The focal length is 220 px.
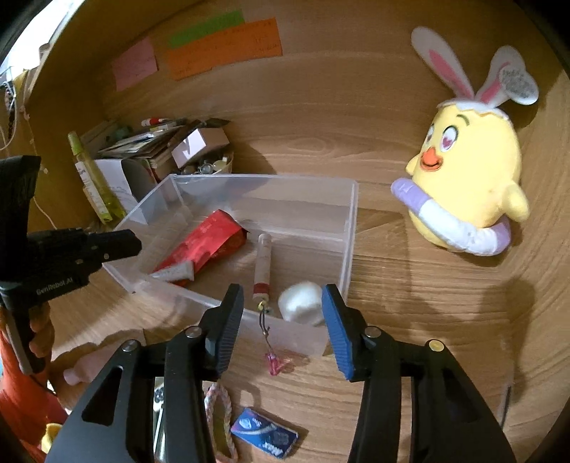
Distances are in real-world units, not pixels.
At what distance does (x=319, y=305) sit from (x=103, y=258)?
185 millimetres

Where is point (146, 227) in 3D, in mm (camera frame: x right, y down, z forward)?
(-178, -13, 252)

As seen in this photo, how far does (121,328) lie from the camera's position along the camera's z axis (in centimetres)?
20.0

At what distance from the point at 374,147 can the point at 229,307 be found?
309 mm

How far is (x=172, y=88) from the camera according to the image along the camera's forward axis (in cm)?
30.2

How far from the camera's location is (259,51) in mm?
234

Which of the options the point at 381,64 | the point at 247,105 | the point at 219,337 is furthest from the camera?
the point at 247,105

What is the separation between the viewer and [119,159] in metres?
0.26

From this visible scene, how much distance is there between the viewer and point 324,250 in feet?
0.82

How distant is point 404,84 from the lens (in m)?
0.21

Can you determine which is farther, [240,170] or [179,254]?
[240,170]

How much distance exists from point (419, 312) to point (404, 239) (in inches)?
3.89

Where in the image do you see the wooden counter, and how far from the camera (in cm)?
[410, 271], 21.1 cm

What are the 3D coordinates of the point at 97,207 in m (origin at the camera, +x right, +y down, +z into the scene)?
(-0.363, -0.058, 0.322)

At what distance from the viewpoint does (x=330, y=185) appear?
22.4 cm

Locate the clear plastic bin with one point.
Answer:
(351, 221)

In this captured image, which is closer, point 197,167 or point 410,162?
point 410,162

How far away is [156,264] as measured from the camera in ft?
0.88

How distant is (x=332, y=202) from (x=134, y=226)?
243 mm
